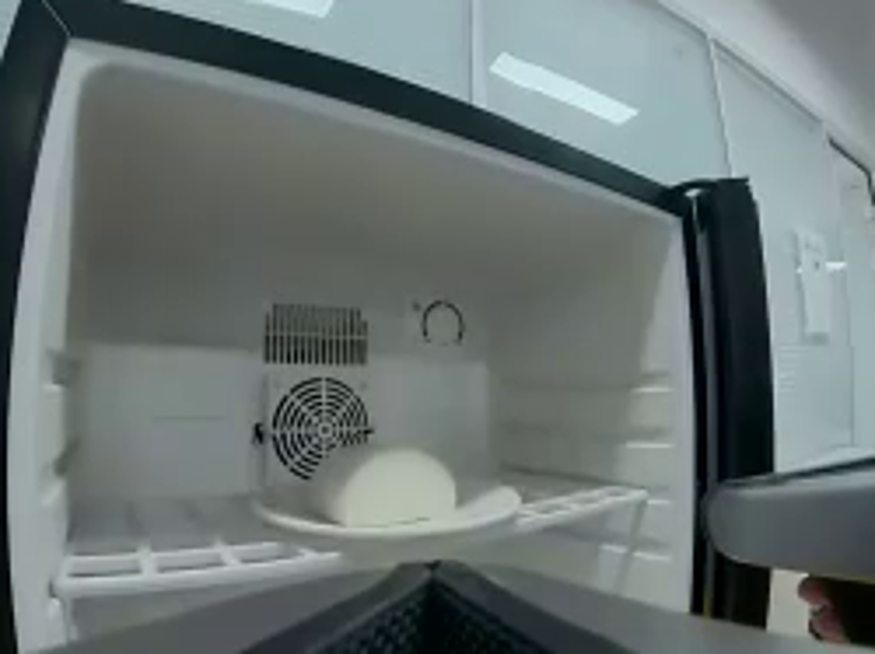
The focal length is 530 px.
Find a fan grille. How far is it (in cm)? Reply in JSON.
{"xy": [316, 421], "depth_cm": 39.1}
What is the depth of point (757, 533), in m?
0.14
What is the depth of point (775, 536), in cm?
13.9
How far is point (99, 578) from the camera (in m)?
0.17
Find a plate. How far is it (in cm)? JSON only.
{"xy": [488, 508], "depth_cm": 28.8}
